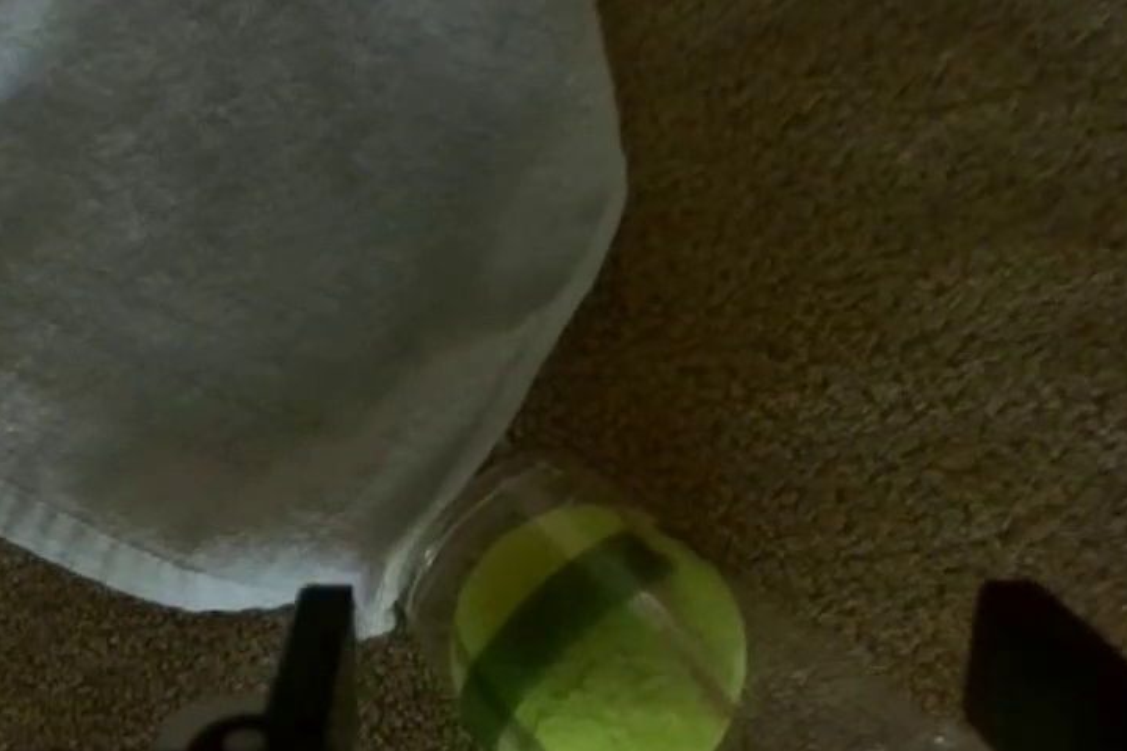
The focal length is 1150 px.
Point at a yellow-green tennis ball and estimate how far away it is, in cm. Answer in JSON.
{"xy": [594, 613], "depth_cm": 22.7}
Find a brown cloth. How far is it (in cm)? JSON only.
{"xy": [1013, 326], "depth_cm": 26.8}
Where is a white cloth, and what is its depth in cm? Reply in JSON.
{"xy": [127, 177], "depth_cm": 33.0}
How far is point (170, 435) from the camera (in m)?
0.32
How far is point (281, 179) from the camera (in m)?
0.32
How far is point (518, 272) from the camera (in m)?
0.29
